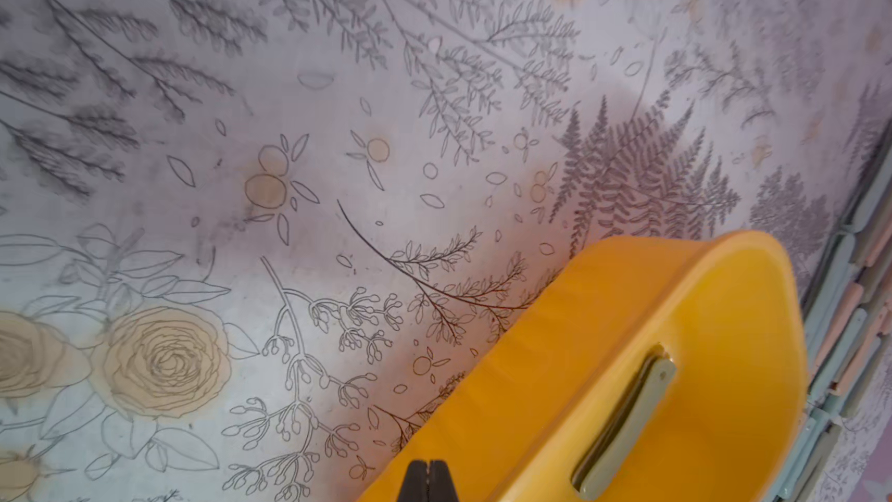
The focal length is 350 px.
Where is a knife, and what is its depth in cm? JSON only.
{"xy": [625, 426], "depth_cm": 20.8}
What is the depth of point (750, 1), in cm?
19.1
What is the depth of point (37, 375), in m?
0.106
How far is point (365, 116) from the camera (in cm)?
12.7
